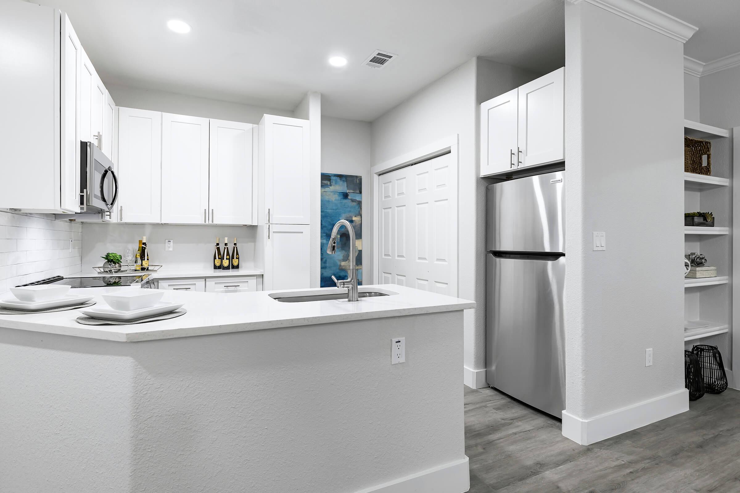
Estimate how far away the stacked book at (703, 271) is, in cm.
309.4
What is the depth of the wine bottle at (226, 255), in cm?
409.8
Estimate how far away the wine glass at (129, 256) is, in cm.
382.6
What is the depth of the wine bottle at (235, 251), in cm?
414.5
